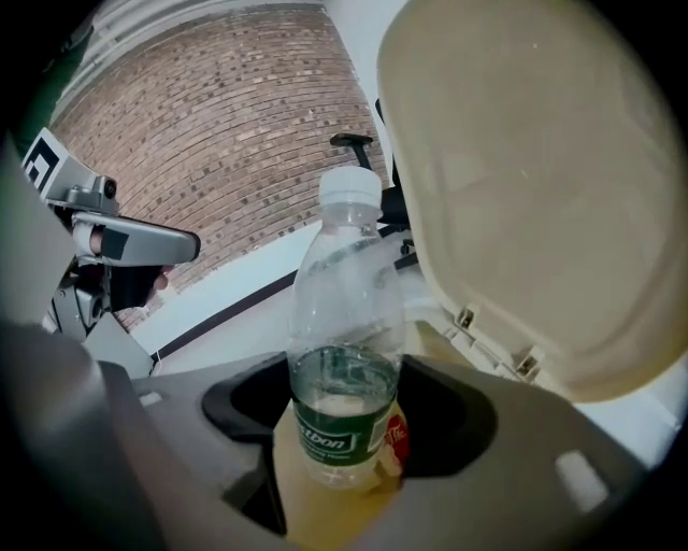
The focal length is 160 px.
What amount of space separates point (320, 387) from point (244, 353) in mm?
1000

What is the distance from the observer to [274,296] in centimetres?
115.1

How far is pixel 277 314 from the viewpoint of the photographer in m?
0.993

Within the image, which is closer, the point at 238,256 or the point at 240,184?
the point at 240,184

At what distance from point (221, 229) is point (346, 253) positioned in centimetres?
117.2

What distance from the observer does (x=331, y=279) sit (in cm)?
8.1

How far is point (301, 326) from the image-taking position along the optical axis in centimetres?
8.3

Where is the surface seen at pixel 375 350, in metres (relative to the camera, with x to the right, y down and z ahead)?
(0.016, 0.037, 0.075)

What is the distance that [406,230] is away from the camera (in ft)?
4.644

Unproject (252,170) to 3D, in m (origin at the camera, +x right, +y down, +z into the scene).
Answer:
(-0.587, -0.666, 0.849)

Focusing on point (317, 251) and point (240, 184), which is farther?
point (240, 184)

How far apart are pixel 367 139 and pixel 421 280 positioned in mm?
712

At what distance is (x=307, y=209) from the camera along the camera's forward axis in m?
1.106

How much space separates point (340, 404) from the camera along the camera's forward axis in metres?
0.073

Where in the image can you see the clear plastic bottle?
[346,324]

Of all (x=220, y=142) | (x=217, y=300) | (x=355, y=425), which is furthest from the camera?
(x=217, y=300)

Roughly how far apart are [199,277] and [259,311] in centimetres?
50.1

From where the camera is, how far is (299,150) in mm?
924
